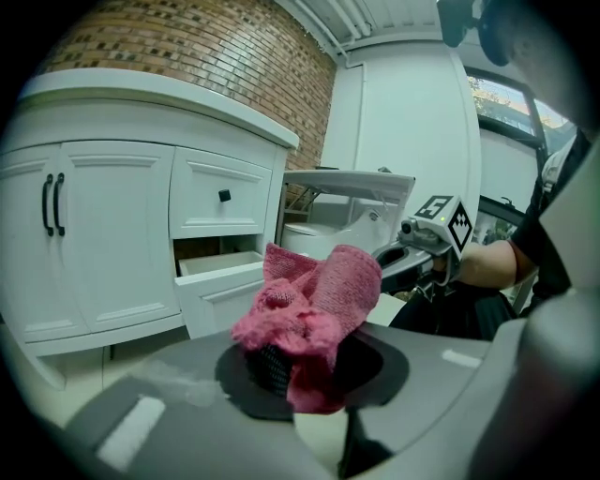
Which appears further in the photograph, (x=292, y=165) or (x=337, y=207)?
(x=337, y=207)

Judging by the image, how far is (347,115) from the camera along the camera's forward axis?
3.620ft

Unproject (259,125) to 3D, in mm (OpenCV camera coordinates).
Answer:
(-124, -330, 321)

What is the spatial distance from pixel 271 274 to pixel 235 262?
0.41m

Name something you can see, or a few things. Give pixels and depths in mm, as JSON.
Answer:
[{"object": "cloth", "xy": [314, 310], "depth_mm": 68}, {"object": "open drawer", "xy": [226, 282], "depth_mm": 205}]

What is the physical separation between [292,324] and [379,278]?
0.186ft

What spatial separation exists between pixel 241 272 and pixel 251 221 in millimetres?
260

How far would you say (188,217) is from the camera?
298mm

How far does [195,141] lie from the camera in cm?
24.8

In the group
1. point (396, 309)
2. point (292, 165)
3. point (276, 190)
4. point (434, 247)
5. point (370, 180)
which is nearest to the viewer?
point (434, 247)

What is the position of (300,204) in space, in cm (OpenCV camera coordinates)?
(-2.4, -31.7, 116.3)

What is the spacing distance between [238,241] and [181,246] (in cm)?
37.3

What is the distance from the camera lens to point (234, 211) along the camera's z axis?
0.39 metres

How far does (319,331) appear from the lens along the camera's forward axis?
0.06 meters

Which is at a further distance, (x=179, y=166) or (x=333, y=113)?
(x=333, y=113)

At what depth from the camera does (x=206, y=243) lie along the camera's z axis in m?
0.76

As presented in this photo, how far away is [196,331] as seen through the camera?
0.18 meters

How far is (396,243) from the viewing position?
21.8 centimetres
